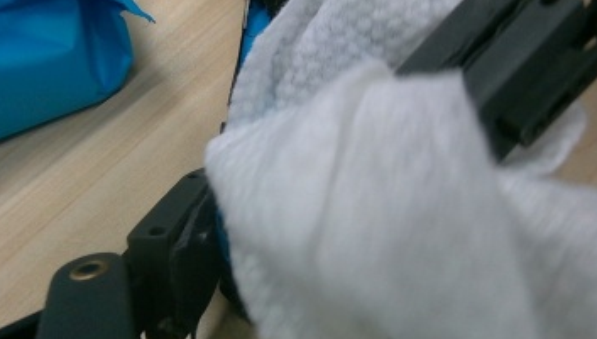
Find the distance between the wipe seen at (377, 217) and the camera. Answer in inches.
Roughly 2.1in
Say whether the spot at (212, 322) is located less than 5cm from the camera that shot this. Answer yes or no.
No
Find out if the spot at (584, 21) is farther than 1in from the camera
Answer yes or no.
Yes
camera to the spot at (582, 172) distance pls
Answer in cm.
Roughly 11.4cm
